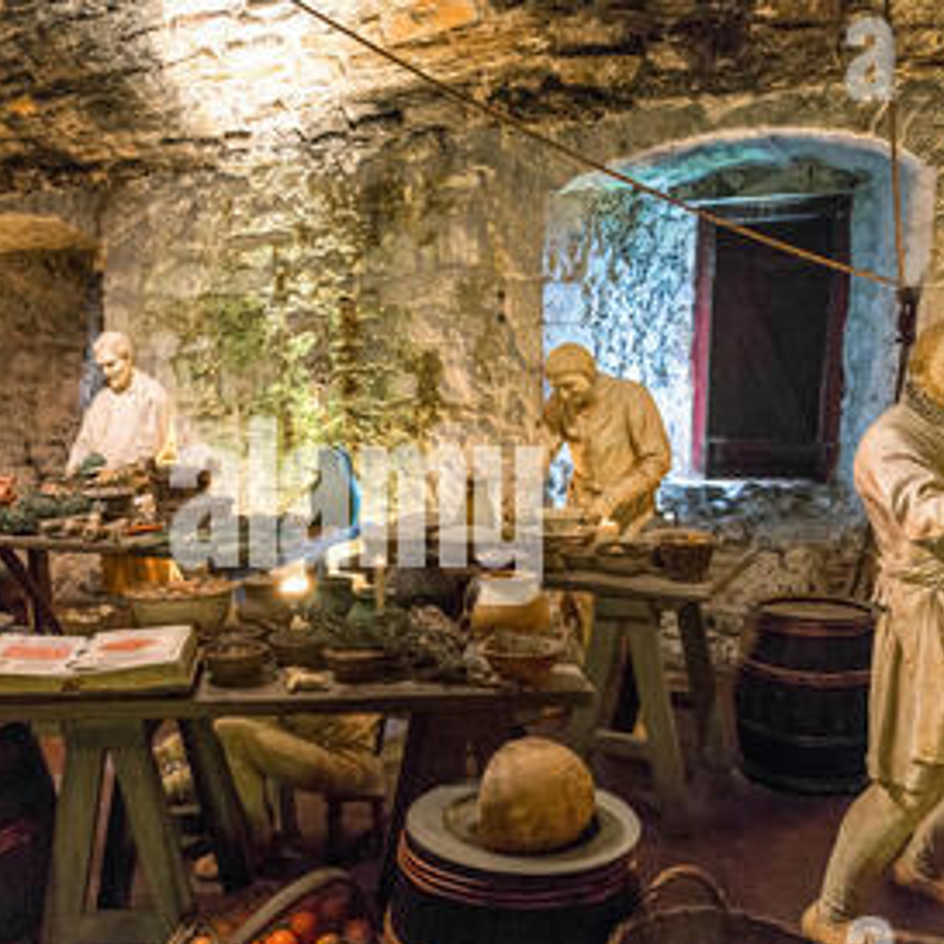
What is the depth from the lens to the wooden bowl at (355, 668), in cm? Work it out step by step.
Edges: (327, 665), (392, 664)
Actual span parallel to the image plane ≈ 16.0 cm
Apparent span = sqrt((392 - 327)^2 + (665 - 664)^2) = 65 px
Focal length ≈ 900 px
Distance from the camera = focal length * actual span / apparent span = 900 * 16.0 / 65 = 221.5 cm
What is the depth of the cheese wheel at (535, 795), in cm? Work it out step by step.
Edges: (476, 796), (596, 795)
Actual span parallel to the image plane ≈ 24.6 cm
Apparent span = sqrt((596 - 476)^2 + (796 - 795)^2) = 120 px
Distance from the camera = focal length * actual span / apparent span = 900 * 24.6 / 120 = 184.5 cm
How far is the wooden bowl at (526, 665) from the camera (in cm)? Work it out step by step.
Edges: (481, 649), (562, 654)
Actual span parallel to the image plane ≈ 19.9 cm
Apparent span = sqrt((562 - 481)^2 + (654 - 649)^2) = 81 px
Distance from the camera = focal length * actual span / apparent span = 900 * 19.9 / 81 = 221.1 cm
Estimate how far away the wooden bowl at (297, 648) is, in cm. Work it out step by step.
Edges: (267, 644), (326, 646)
Actual span parallel to the image plane ≈ 15.1 cm
Apparent span = sqrt((326 - 267)^2 + (646 - 644)^2) = 59 px
Distance from the camera = focal length * actual span / apparent span = 900 * 15.1 / 59 = 230.3 cm
